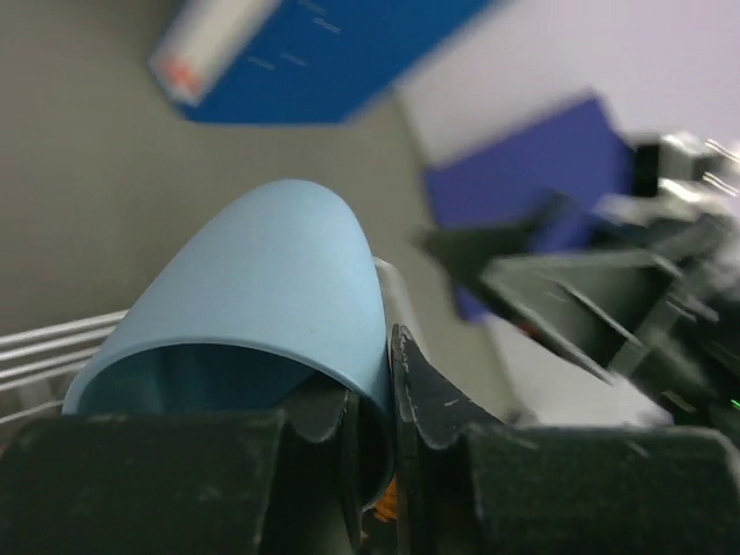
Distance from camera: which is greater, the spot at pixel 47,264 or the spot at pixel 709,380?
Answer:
the spot at pixel 47,264
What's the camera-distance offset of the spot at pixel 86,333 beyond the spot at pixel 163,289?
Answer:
10.5 inches
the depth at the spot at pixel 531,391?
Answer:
33.7 inches
